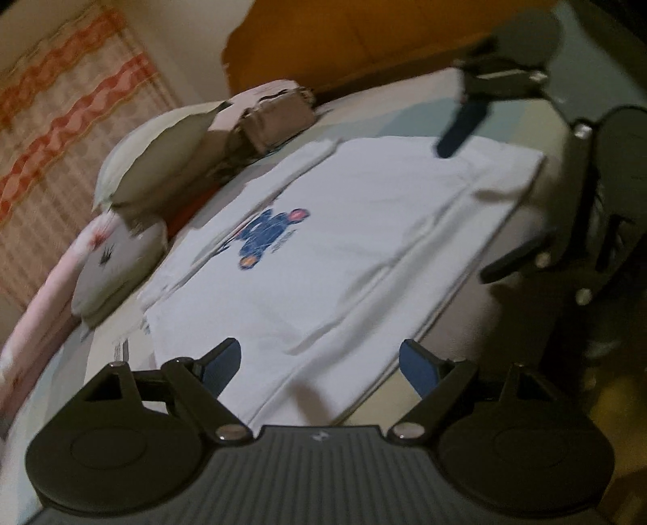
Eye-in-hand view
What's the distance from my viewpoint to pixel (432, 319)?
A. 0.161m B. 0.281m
A
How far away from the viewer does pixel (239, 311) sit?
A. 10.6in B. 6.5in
A
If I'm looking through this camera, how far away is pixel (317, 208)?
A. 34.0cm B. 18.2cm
A
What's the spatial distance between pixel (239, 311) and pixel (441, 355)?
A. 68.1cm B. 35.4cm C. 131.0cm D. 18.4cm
D
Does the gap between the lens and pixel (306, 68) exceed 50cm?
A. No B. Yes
B
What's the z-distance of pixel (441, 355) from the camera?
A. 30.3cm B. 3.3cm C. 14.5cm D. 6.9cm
C
